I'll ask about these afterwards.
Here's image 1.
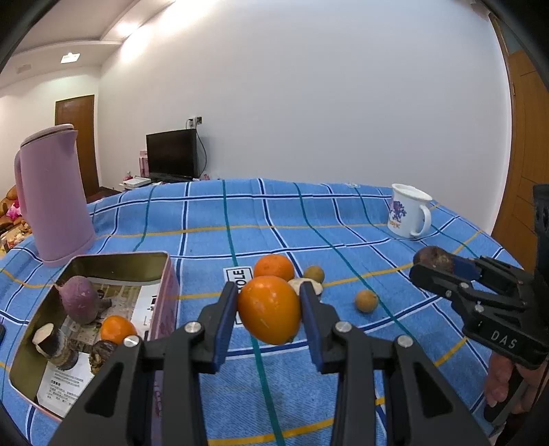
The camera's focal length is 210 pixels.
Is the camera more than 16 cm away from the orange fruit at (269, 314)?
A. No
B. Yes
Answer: A
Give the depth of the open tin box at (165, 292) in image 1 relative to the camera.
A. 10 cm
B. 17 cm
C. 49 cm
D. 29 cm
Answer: B
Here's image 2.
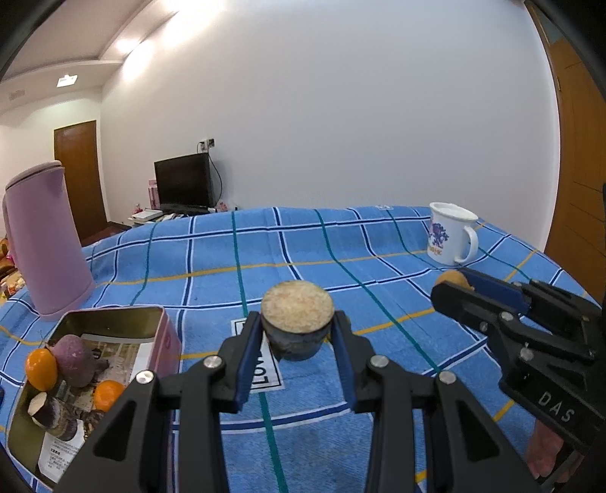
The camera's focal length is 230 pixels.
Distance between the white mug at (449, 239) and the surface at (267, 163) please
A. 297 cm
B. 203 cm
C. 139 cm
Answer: C
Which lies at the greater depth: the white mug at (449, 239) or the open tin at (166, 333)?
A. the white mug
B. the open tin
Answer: A
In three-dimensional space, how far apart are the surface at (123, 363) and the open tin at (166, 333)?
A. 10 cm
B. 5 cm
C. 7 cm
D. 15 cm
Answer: C
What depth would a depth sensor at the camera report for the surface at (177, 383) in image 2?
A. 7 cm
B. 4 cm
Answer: A
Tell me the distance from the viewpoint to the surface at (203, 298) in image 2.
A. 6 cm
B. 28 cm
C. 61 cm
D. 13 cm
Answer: B
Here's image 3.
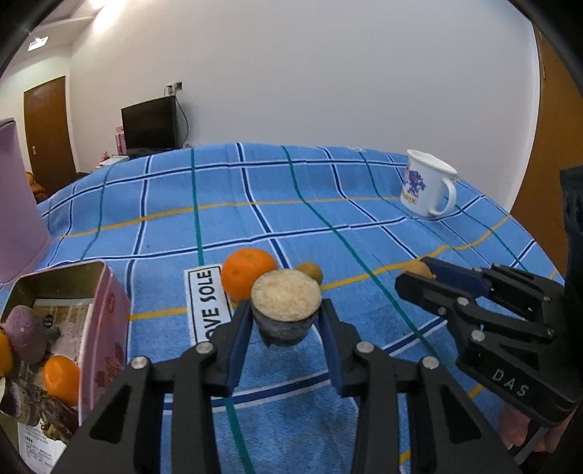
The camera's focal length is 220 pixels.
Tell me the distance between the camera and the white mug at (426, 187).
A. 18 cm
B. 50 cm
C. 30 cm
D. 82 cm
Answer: C
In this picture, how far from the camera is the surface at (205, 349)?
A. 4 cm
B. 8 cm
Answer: B
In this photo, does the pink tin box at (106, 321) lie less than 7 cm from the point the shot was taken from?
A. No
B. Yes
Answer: A
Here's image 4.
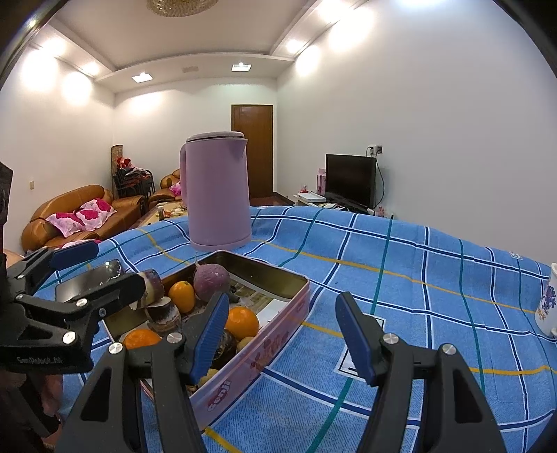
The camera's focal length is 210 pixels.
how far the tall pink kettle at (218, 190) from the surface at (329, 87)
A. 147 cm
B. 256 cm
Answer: B
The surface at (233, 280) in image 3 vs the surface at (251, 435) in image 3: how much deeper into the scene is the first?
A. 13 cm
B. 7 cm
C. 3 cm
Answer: B
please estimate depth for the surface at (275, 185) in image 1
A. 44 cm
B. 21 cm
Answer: A
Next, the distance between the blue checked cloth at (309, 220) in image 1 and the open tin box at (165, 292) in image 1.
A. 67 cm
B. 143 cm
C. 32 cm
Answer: C
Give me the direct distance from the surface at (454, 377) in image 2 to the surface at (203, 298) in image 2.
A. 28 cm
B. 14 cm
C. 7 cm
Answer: A
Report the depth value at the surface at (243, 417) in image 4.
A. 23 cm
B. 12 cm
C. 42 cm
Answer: B
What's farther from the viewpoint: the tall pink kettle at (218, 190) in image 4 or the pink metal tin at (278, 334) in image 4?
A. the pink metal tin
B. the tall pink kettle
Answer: B
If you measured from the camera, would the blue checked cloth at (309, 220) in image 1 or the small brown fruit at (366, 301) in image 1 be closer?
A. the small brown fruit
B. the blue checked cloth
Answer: A
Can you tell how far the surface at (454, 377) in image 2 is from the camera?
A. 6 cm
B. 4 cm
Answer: A
